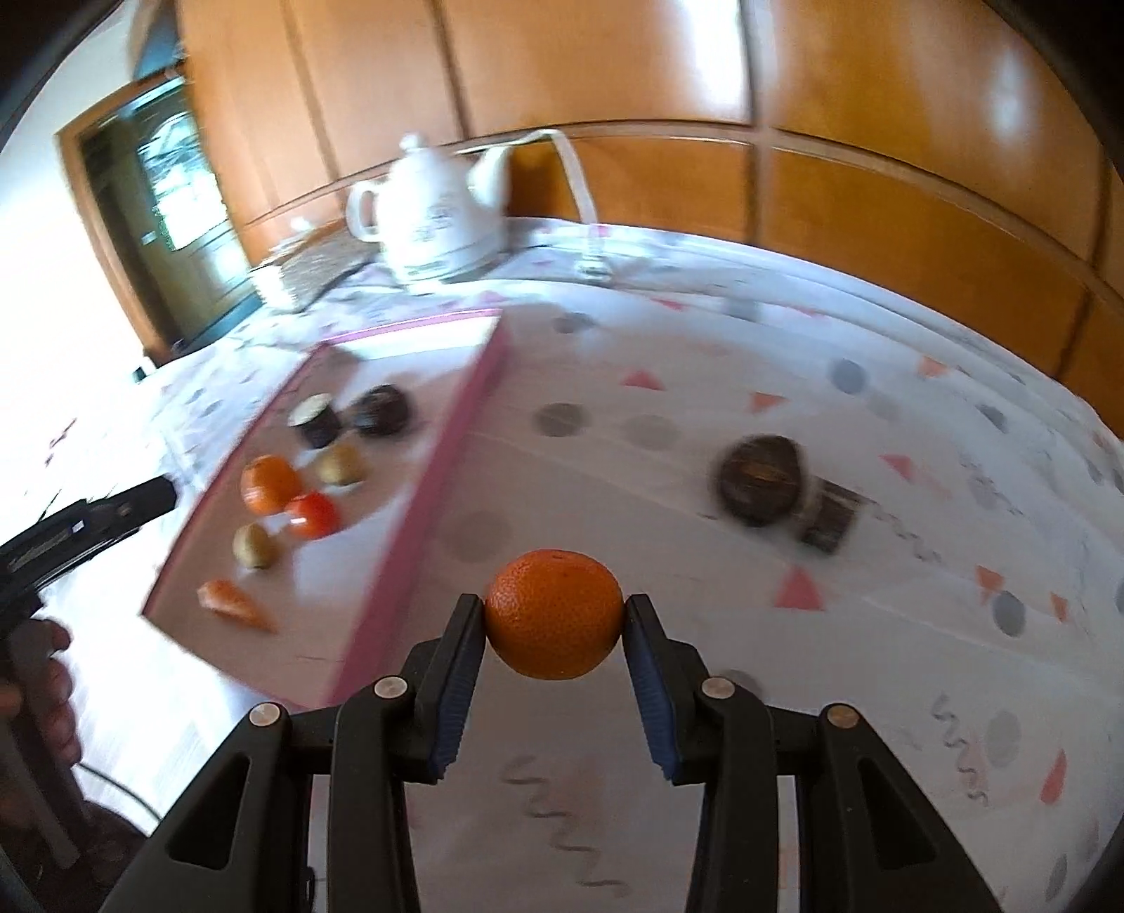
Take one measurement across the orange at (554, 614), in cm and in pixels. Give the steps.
Real size: about 3.5 cm
Endpoints: (554, 550), (554, 679)
Apparent size = 679 - 550 = 129 px
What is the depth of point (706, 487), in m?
0.217
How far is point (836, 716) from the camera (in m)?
0.061
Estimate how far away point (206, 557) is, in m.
0.232
